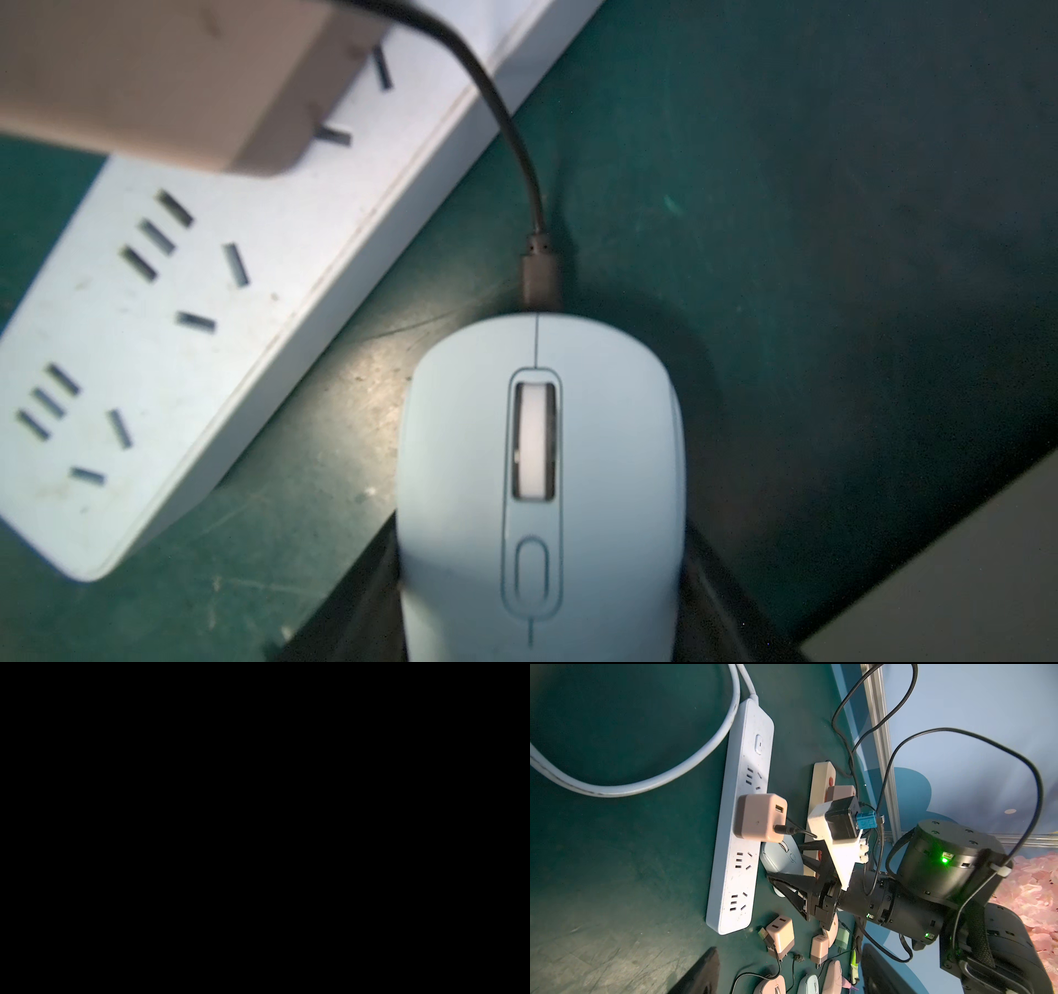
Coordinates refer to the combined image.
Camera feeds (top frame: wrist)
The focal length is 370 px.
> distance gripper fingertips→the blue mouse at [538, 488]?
Around 1.3 inches.
